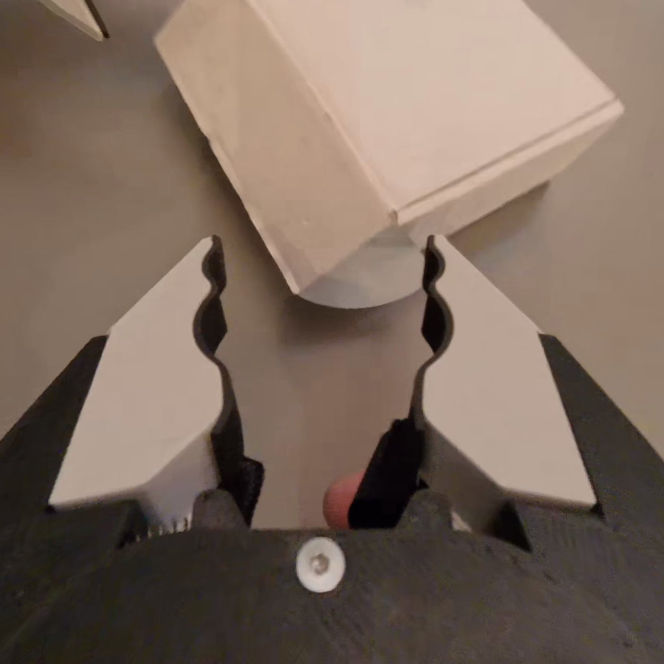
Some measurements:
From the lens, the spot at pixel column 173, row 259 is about 0.20 meters away.
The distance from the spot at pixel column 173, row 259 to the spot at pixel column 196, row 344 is 0.13 meters.
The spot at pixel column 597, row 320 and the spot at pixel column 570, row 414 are 0.14 meters apart.
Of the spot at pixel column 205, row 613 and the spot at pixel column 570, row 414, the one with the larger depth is the spot at pixel column 570, row 414.
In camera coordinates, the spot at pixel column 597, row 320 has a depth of 0.19 meters.
